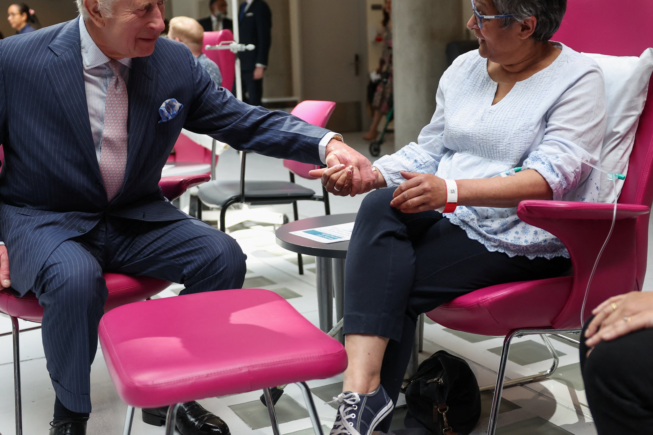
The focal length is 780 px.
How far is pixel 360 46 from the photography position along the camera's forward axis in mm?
10970

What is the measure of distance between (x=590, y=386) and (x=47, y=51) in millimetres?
1531

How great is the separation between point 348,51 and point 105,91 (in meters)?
9.17

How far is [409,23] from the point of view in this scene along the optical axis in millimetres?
7388

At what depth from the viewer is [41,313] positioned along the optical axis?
194cm

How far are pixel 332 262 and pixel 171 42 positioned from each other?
881 millimetres

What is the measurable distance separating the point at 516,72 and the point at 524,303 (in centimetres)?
61

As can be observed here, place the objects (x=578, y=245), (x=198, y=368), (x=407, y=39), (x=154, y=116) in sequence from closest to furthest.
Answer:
(x=198, y=368)
(x=578, y=245)
(x=154, y=116)
(x=407, y=39)

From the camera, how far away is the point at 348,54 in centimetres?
1096

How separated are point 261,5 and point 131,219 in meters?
6.36

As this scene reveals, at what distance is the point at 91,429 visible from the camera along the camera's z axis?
217 centimetres

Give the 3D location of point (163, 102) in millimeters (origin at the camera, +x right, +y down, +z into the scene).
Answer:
(-444, -312, 2100)

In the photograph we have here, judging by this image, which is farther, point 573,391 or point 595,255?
point 573,391

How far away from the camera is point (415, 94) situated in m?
7.52

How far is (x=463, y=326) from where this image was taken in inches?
74.7

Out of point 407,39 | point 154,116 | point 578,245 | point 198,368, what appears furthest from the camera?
point 407,39

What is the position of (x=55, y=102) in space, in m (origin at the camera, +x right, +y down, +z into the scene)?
(-0.70, -0.30, 1.98)

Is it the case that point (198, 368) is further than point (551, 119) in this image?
No

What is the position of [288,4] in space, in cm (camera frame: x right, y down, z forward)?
(-50, -279, 1010)

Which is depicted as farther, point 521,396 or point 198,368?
point 521,396

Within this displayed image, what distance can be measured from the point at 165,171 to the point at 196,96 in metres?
1.63

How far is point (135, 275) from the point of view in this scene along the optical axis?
2100mm

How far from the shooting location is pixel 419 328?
258 cm
